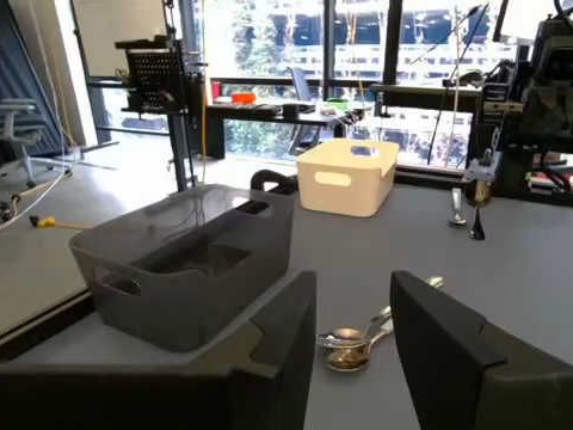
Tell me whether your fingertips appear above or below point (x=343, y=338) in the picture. above
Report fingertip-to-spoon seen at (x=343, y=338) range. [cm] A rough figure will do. 23
